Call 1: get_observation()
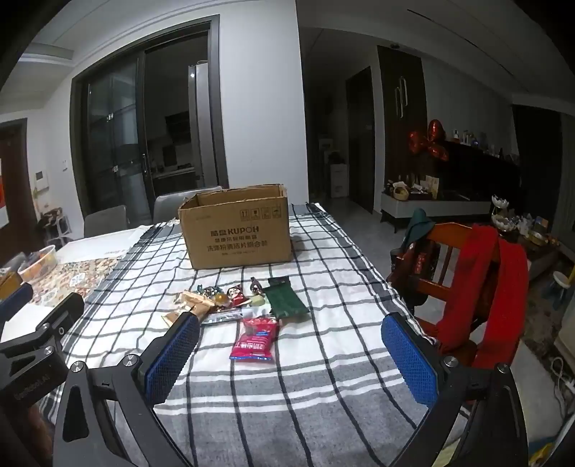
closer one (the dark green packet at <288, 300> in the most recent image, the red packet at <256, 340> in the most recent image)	The red packet.
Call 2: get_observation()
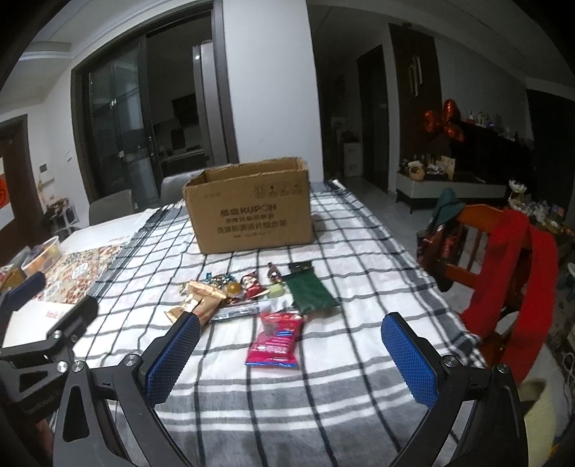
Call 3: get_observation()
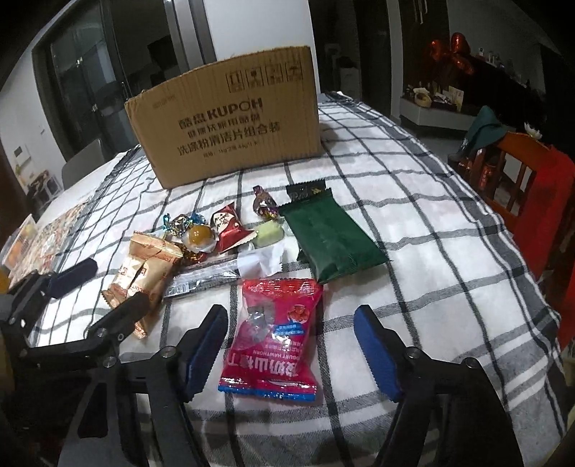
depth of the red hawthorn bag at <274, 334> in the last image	117 mm.
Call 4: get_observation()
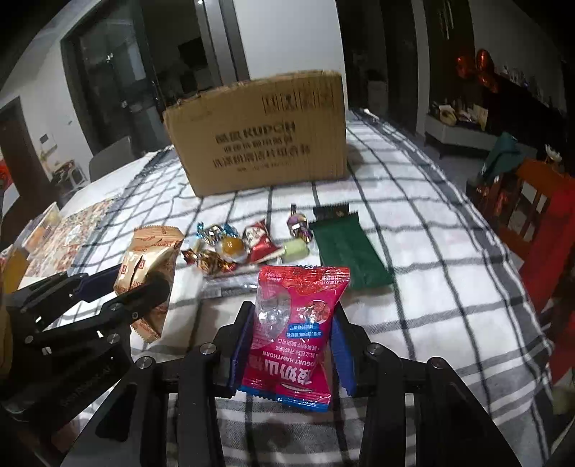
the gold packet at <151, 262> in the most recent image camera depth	126 mm.
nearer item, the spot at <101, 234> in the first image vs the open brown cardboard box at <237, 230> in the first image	The open brown cardboard box at <237, 230> in the first image.
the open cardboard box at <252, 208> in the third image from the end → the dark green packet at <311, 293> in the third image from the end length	189 mm.
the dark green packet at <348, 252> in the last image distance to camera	185 mm.
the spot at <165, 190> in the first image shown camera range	3249 mm.
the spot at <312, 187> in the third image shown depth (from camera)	216 mm.
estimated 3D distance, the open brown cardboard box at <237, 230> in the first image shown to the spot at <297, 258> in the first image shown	152 mm.
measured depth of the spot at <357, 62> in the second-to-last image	2343 mm.
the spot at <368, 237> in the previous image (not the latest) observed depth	153 mm.
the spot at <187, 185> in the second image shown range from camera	384 mm.
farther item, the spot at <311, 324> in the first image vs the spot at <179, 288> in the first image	The spot at <179, 288> in the first image.
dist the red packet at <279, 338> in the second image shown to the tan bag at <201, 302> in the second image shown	119 mm.
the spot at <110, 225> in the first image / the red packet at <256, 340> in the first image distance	1062 mm.
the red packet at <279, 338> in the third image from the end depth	234 mm.
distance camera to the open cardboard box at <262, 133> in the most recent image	247 mm.
